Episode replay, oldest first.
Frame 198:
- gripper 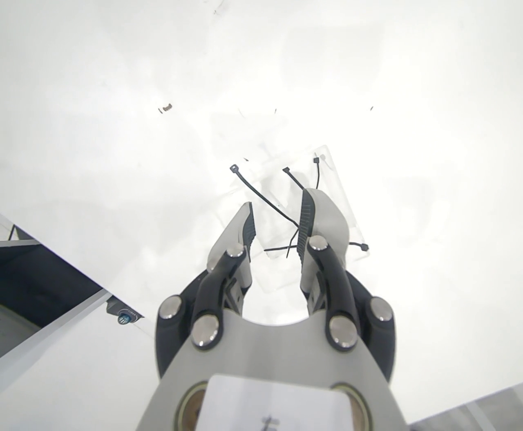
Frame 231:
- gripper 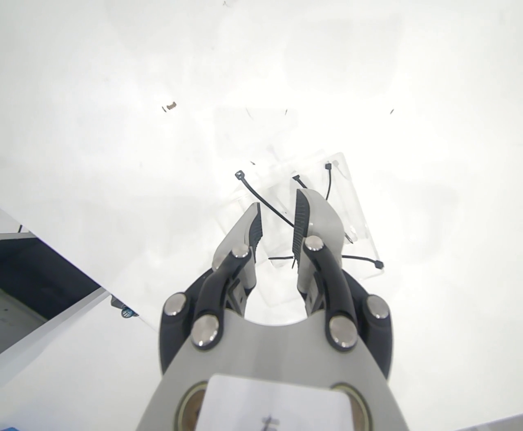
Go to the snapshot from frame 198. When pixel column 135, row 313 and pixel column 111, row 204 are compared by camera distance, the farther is pixel column 135, row 313.
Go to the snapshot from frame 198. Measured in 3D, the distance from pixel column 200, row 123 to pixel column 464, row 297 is 0.331m.
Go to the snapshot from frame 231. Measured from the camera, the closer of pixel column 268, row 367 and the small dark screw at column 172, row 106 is pixel column 268, row 367.
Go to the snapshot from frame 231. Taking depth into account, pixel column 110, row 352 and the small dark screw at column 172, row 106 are 1.485m apart.
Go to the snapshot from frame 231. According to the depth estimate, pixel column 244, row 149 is 0.151m from the camera.
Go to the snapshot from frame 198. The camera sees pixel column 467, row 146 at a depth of 0.157m.
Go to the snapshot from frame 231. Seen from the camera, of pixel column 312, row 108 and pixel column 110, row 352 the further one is pixel column 110, row 352.
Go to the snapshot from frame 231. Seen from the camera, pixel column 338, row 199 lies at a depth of 0.160m.
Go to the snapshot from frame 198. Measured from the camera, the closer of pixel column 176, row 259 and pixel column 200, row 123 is pixel column 200, row 123.
